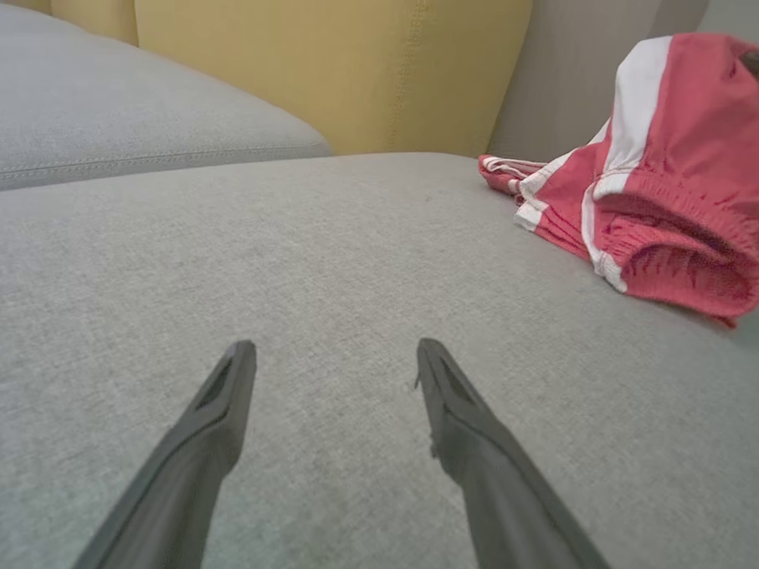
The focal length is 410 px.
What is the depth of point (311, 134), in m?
0.632
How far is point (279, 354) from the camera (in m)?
0.155
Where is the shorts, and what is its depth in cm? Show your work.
Position in the image: (677, 192)
Endpoints: (599, 275), (752, 45)
Apparent span = √((752 − 599)² + (275 − 45)²) = 276 px
True span ≈ 16.3 cm
Distance = focal length × true span / apparent span = 410 × 16.3 / 276 = 24.2 cm
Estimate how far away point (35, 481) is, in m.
0.103
